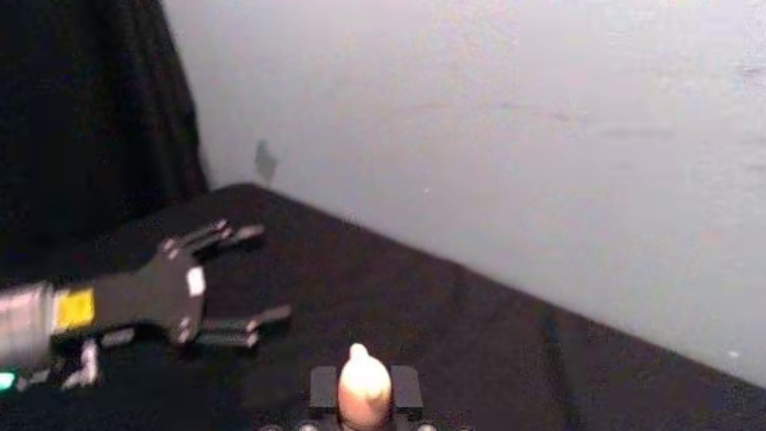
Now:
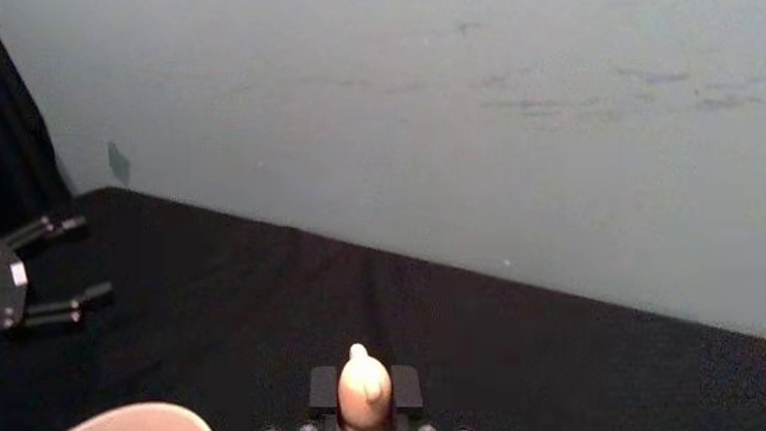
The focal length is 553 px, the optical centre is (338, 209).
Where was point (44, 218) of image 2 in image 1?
[220, 223]
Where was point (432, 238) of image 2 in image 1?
[633, 305]
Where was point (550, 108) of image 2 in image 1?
out of view
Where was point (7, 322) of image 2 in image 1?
[183, 334]
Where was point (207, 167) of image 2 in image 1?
[364, 181]
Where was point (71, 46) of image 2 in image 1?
[241, 41]
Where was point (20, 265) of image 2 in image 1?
[197, 271]
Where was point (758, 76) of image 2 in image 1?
out of view
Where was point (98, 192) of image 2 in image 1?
[237, 188]
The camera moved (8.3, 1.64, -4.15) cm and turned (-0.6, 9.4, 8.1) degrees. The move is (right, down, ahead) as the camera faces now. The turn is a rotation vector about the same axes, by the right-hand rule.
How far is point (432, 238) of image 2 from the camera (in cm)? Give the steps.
In image 1: (633, 305)
Lens distortion: small
Corrected for the turn = (633, 305) rotated by (0.6, -9.4, -8.1) degrees = (534, 259)
Parallax in x = 534 - 432 = 102 px
Pixels from centre = 534 - 338 = 196 px
Depth = (focal length * move right - pixels from centre * move ahead) / parallax = (553 * 8.3 - 196 * (-4.15)) / 102 = (4589.9 - (-813.4)) / 102 = 5403.3 / 102 = 53.0 cm
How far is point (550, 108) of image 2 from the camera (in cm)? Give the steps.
In image 1: out of view, so can't triangulate
Depth ~ 38.7 cm
